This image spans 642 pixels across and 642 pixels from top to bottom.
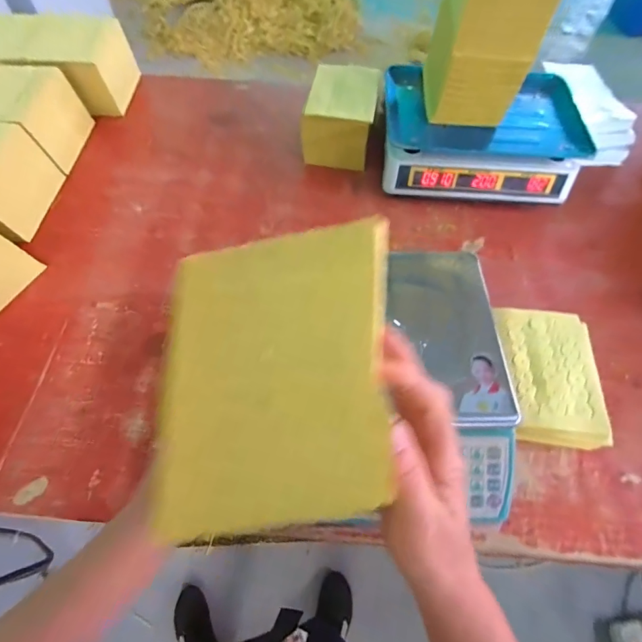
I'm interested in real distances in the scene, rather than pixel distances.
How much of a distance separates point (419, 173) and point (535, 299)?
0.275 meters

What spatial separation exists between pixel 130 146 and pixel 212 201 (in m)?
0.231

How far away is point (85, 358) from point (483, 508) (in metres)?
0.541

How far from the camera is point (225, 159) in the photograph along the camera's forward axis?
0.756m

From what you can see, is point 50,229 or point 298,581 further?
point 298,581

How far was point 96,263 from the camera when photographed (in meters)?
0.625

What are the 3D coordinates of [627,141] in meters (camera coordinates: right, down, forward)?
(0.570, -0.334, 0.715)

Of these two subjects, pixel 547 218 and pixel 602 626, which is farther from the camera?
pixel 602 626

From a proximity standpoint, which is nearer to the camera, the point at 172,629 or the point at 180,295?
the point at 180,295

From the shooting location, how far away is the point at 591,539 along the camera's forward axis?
43.5 cm

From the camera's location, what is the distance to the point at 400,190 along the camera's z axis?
0.671 meters

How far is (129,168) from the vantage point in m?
0.727

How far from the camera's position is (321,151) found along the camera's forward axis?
0.699m

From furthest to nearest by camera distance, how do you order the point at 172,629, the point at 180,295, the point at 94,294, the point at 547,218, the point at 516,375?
the point at 172,629
the point at 547,218
the point at 94,294
the point at 516,375
the point at 180,295

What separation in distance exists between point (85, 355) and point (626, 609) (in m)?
1.534

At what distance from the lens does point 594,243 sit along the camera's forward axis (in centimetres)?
65.2

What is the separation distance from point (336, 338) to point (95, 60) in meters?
0.900

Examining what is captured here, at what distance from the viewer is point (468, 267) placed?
494 mm

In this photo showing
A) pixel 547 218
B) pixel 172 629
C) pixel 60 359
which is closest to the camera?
pixel 60 359

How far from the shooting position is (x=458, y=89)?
59.2cm

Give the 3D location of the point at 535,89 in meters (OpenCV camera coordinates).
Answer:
(0.384, -0.414, 0.688)

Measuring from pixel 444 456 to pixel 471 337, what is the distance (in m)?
0.244

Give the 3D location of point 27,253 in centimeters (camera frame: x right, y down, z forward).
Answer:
(-44.7, -10.3, 58.7)
